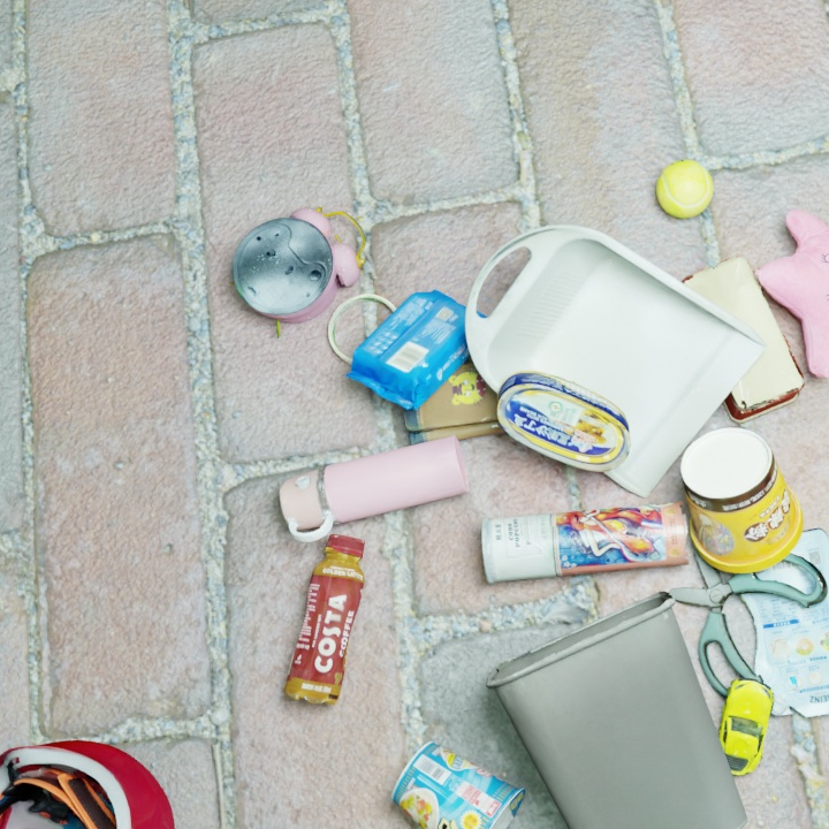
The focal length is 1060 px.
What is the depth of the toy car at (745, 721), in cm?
107.4
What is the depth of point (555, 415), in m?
1.078
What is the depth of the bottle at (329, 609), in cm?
112.7
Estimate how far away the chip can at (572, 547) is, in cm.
112.4
